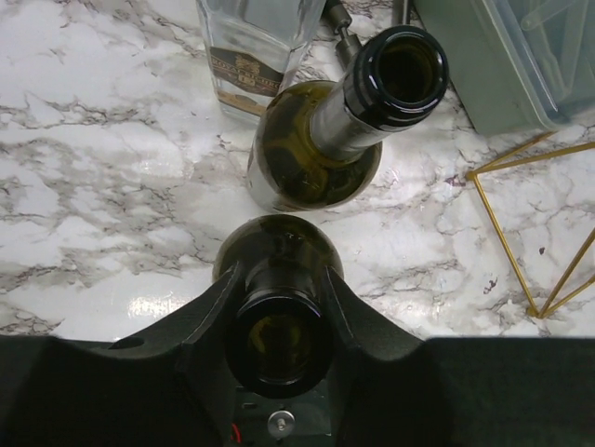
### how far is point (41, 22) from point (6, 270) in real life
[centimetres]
around 23.9 centimetres

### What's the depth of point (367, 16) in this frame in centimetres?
around 40.1 centimetres

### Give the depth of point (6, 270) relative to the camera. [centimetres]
around 34.5 centimetres

